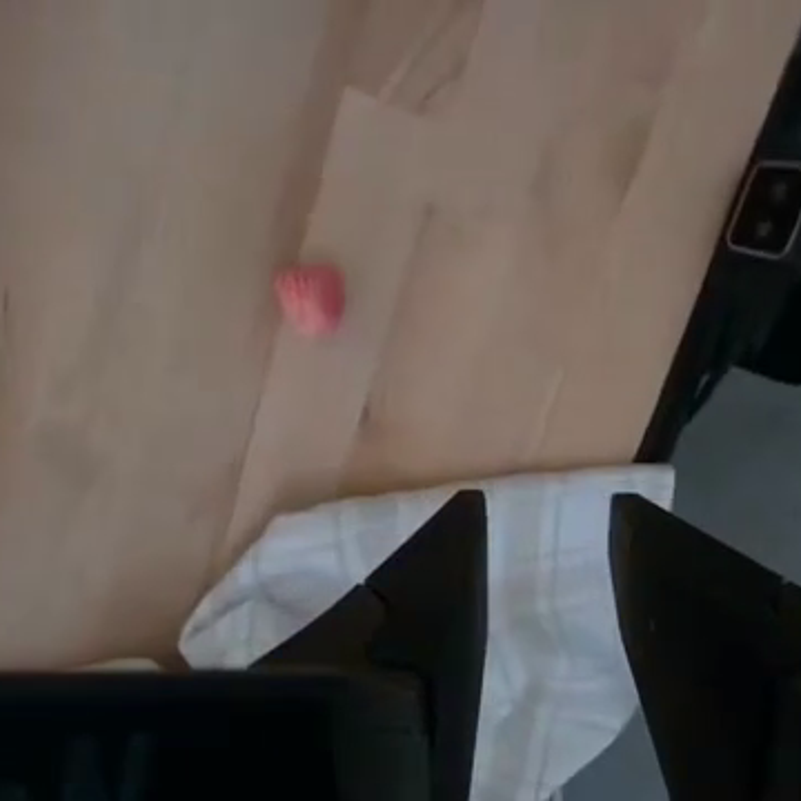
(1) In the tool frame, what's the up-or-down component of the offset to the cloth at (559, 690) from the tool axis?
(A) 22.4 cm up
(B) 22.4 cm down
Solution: (B)
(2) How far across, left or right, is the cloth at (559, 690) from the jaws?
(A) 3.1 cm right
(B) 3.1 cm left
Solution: (A)
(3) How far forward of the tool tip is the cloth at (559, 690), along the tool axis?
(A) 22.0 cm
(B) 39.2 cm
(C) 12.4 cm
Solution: (A)
